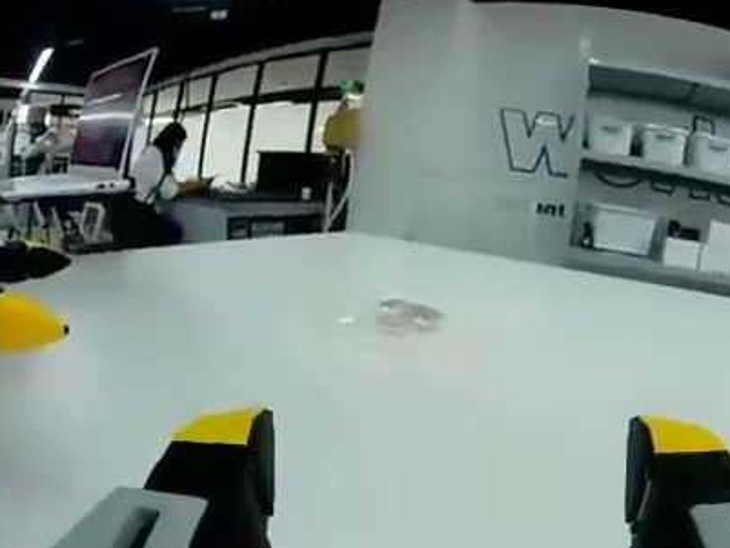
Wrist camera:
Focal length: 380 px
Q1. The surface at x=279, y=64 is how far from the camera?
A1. 4.2 metres

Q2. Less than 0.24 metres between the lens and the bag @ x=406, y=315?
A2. no

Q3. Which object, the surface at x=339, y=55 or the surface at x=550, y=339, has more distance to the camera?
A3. the surface at x=339, y=55

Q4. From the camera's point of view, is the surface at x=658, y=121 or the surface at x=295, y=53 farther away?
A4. the surface at x=295, y=53

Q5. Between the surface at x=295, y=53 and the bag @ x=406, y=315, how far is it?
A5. 4.5 metres

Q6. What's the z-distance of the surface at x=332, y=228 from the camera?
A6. 3.1 metres

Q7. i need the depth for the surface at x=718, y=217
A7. 1.9 metres

